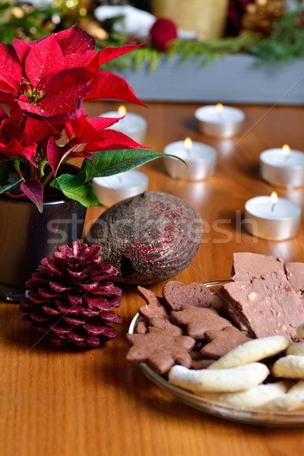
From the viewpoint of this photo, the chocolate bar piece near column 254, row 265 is 59.8 cm away.
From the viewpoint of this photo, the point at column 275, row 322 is 55.6 cm away.
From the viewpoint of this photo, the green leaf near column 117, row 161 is 59.8 cm away.
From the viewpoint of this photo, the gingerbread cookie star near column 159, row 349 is 52.7 cm away.
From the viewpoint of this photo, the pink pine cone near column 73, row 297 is 54.7 cm away.
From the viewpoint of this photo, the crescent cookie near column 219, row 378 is 49.9 cm away.
